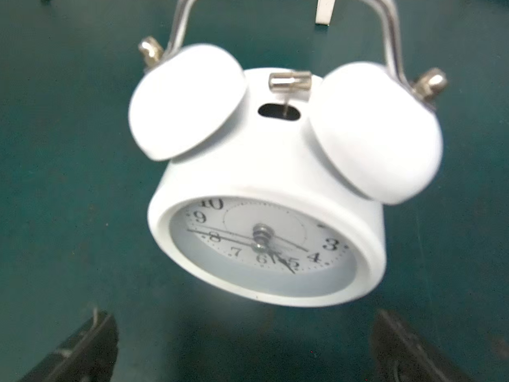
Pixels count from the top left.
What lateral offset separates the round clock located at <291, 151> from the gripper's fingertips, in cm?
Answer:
1.3 centimeters right
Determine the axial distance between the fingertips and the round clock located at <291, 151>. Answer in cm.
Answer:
0.7 centimeters
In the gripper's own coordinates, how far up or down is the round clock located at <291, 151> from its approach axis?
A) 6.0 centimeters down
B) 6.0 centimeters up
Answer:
B
